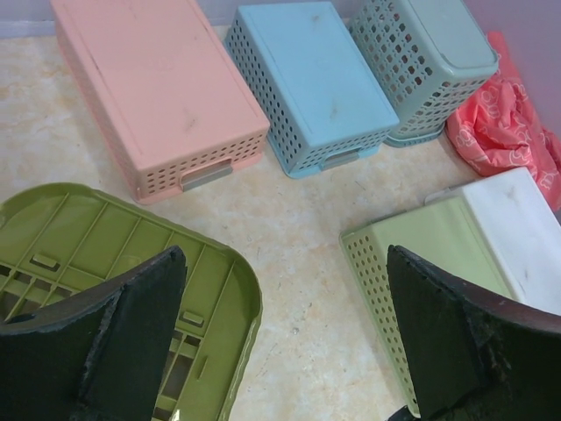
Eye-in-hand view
Query: the depth at point (95,382)?
Result: I'd say 80 millimetres.
Query: Guess how far point (224,390) is from the lens.
Result: 283 millimetres or so.
Query: How far is point (95,382) away from point (222,214)?
Result: It's about 423 millimetres.
Query: Range to point (145,43)?
Result: I'd say 457 millimetres.
Query: am i right that point (222,214) is further from camera than point (543,238)
Result: nope
Query: which is deeper point (97,33) or point (511,255)
Result: Point (511,255) is more distant.
Query: In three-dimensional space, how far apart are point (543,238) and point (224,390)?
Result: My estimate is 599 millimetres.
